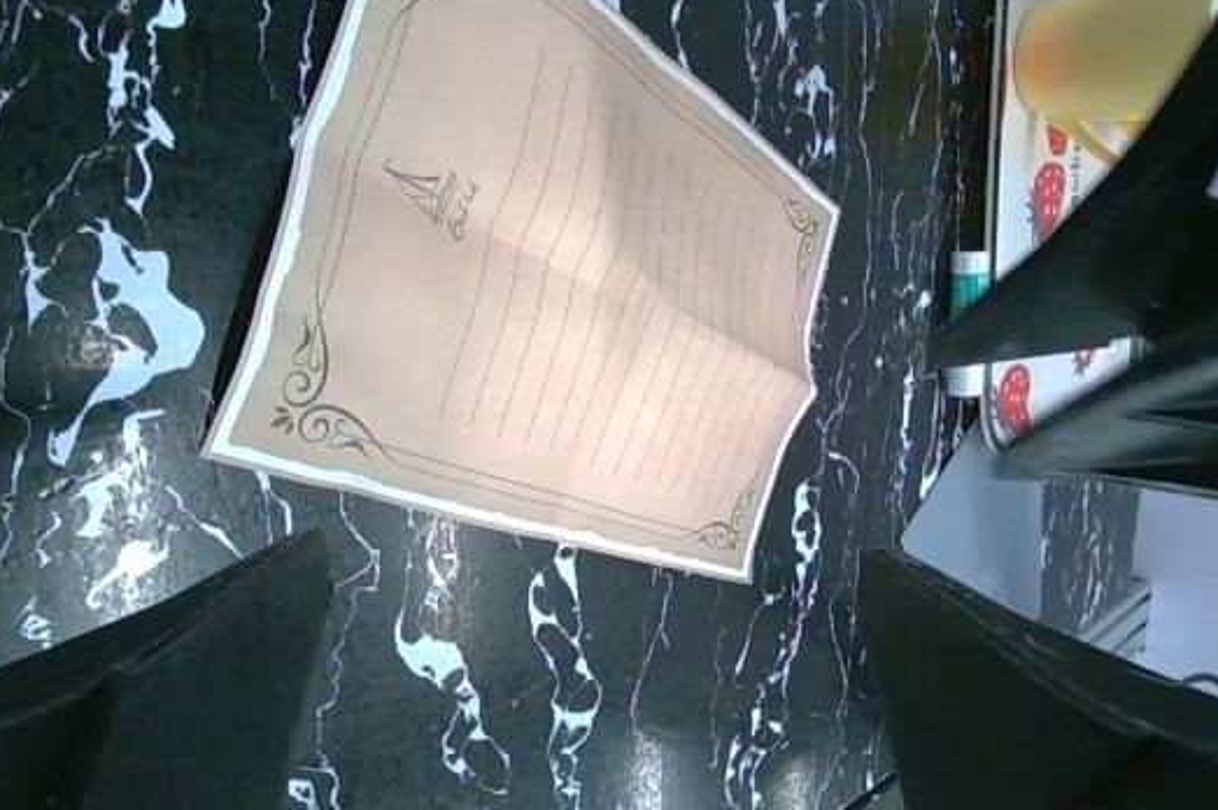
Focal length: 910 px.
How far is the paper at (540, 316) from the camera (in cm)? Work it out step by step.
True size ≈ 18.2 cm
Edges: (478, 522), (629, 28)
Size in pixels = √((629 - 478)² + (522 - 28)²) = 517 px
Depth = focal length · true size / size in pixels = 910 · 18.2 / 517 = 32.0 cm
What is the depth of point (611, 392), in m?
0.334
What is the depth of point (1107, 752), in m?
0.075
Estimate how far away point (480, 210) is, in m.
0.286
